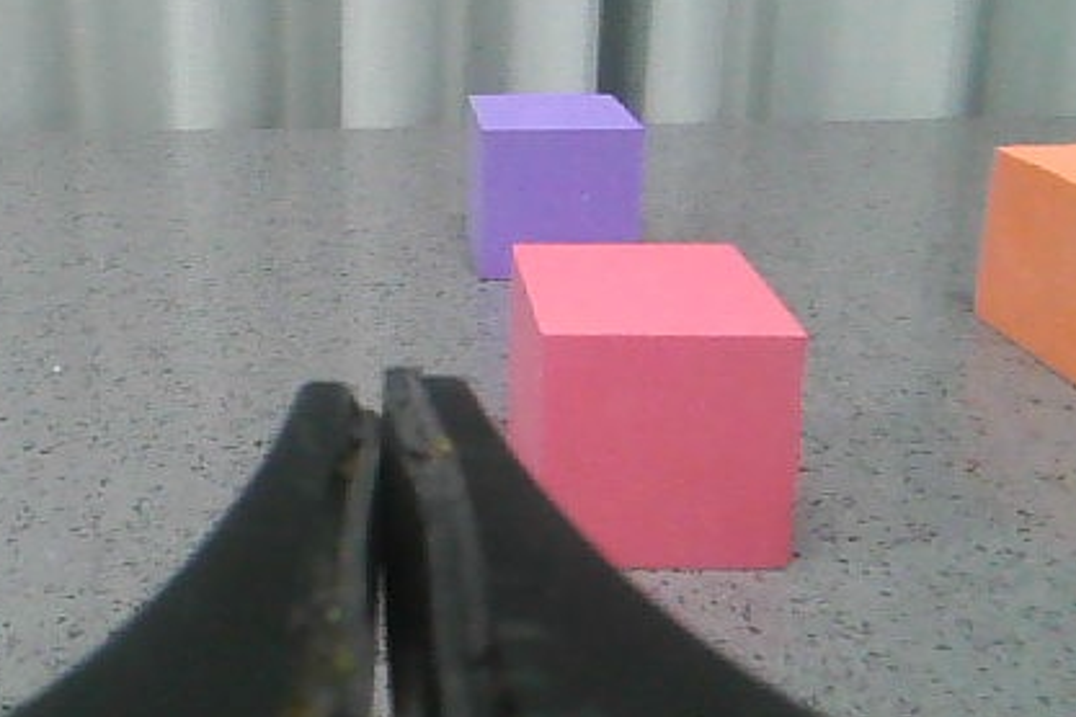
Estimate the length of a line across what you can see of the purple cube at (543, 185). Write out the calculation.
True size ≈ 6.4 cm
Endpoints: (473, 185), (641, 185)
Size in the image = 641 - 473 = 168 px
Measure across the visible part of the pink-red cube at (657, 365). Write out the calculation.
True size ≈ 8.1 cm
Endpoints: (657, 246), (657, 566)
Size in the image = 566 - 246 = 320 px
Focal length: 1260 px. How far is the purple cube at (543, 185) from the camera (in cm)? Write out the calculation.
Distance from the camera = focal length · true size / size in the image = 1260 · 6.4 / 168 = 48.0 cm
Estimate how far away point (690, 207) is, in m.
0.574
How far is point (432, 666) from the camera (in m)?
0.086
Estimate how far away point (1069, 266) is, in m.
0.402
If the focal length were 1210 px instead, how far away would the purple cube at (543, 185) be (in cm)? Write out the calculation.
Distance from the camera = focal length · true size / size in the image = 1210 · 6.4 / 168 = 46.1 cm
